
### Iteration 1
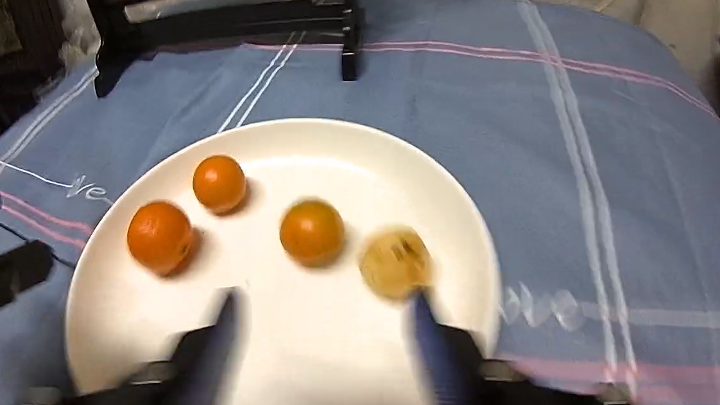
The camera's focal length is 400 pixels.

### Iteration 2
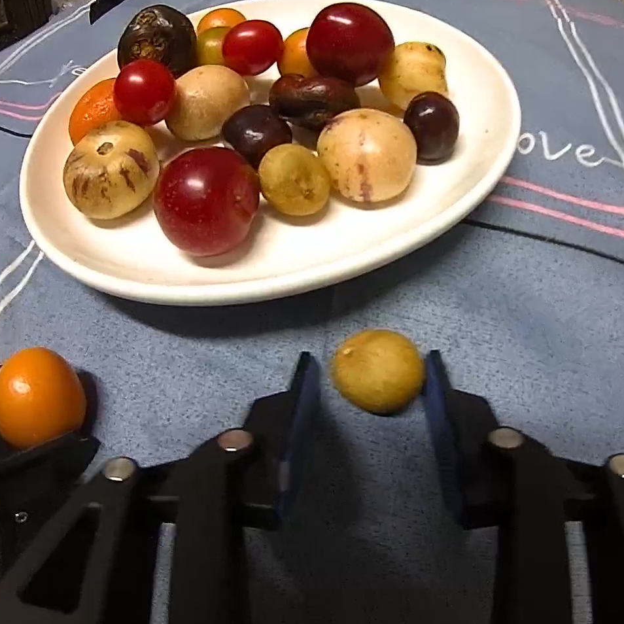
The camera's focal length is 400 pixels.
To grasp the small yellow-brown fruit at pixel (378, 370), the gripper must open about 0.026 metres.
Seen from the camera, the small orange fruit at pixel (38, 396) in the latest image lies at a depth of 0.085 metres.
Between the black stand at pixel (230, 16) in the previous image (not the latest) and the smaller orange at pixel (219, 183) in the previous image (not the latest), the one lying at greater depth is the black stand.
